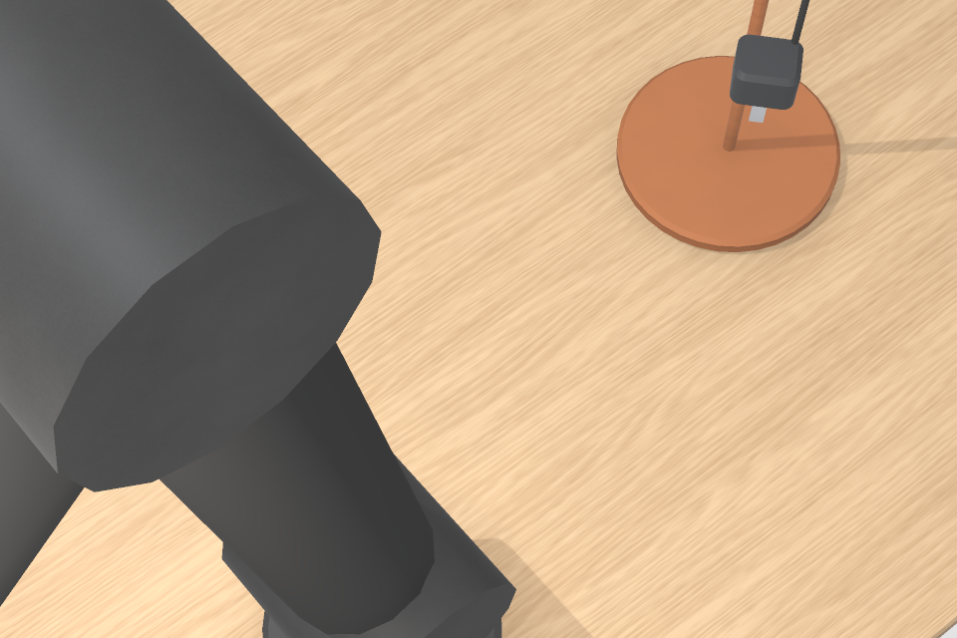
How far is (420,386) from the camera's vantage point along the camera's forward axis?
42.14 inches

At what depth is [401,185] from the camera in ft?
3.722

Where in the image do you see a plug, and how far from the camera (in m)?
(766, 74), 0.709 m

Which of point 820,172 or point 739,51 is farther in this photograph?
point 820,172

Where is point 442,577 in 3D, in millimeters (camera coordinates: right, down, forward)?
(-18, 128, 828)

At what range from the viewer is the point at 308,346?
1.559 ft

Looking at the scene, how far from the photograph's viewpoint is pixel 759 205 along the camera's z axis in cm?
110.7

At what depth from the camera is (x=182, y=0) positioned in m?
1.204

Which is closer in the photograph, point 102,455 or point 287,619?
point 102,455

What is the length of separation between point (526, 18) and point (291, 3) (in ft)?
0.555

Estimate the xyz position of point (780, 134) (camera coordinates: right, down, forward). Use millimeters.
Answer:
(204, -125, 1131)

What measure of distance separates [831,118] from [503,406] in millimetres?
311

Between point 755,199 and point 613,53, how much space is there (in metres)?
0.156

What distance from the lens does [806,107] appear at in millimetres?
1140

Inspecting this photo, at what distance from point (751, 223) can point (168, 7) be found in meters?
0.696

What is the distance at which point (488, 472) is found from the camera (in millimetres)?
1044

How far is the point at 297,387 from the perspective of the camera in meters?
0.541

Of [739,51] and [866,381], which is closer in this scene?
[739,51]
